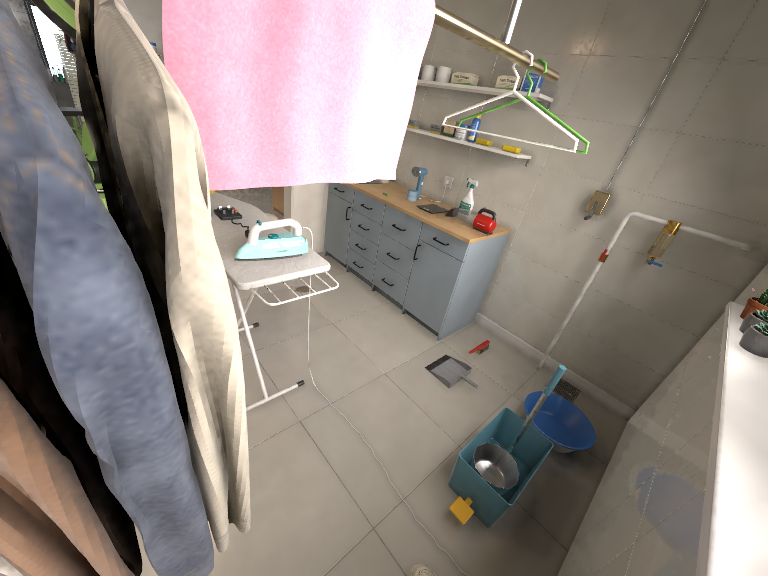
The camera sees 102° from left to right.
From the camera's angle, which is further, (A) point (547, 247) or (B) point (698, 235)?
(A) point (547, 247)

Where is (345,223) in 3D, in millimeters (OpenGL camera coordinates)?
(-357, 598, -2874)

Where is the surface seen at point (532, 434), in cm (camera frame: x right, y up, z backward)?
(74.0, -73.0, -154.4)

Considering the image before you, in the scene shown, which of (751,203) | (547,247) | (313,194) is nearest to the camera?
(751,203)

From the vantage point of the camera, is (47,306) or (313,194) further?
(313,194)

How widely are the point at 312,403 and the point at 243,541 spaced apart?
2.142ft

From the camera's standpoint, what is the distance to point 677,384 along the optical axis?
1483 mm

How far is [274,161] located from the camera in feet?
1.445

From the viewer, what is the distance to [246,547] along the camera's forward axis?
1.145 meters

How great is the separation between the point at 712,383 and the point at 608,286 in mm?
949

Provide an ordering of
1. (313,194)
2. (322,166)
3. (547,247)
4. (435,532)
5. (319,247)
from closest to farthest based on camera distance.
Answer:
(322,166) → (435,532) → (547,247) → (313,194) → (319,247)

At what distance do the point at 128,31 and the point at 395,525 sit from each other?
62.93 inches

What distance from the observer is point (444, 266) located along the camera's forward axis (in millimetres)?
2145

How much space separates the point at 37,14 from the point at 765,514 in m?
9.303

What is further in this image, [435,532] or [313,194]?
[313,194]

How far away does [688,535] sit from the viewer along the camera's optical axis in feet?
2.060

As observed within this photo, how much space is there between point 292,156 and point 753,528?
2.874 ft

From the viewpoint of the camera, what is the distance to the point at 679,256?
1647 millimetres

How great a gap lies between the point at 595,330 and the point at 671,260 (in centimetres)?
57.8

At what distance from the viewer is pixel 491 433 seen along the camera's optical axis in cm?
167.0

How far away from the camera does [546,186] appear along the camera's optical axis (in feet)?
6.694

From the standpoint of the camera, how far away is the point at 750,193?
142.2cm

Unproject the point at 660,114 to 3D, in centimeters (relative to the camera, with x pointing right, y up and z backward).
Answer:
(140.6, 88.3, -157.6)
